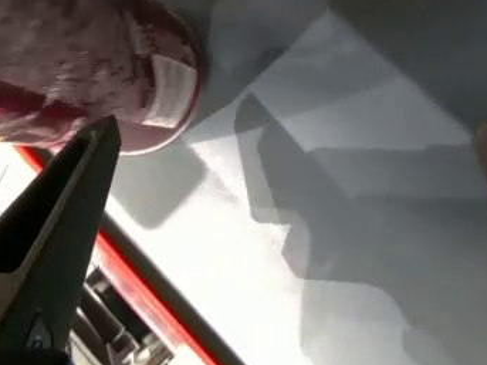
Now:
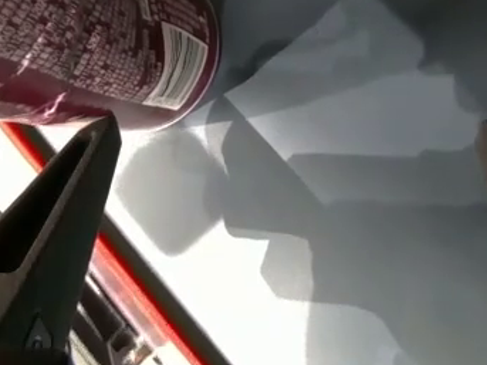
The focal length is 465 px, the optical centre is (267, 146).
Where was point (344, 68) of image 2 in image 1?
[317, 83]
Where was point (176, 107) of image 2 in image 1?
[172, 125]
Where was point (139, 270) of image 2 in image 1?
[147, 273]
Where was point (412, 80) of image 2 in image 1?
[377, 89]
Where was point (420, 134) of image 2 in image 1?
[387, 136]
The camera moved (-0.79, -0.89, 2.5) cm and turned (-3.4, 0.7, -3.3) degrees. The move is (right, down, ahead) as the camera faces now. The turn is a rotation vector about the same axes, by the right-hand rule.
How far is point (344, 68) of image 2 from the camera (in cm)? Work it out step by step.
Same point in image 1: (317, 83)
Lens distortion: small
Without the rotation = (317, 83) rotated by (3.4, -0.7, 3.3) degrees = (316, 58)
Shift in x = 316 - 344 = -28 px
Pixels from centre = 316 - 267 = 49 px
Depth = (focal length * move right - pixels from centre * move ahead) / shift = (465 * (-0.79) - 49 * 2.5) / (-28) = (-367.35 - 122.5) / (-28) = -489.85 / (-28) = 17.5 cm
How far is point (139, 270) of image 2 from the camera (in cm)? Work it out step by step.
Same point in image 1: (147, 273)
Lens distortion: small
Without the rotation = (147, 273) rotated by (3.4, -0.7, 3.3) degrees = (136, 237)
Shift in y = 237 - 270 = -33 px
Pixels from centre = 237 - 146 = 91 px
Depth = (focal length * move down - pixels from centre * move ahead) / shift = (465 * (-0.89) - 91 * 2.5) / (-33) = (-413.85 - 227.5) / (-33) = -641.35 / (-33) = 19.4 cm
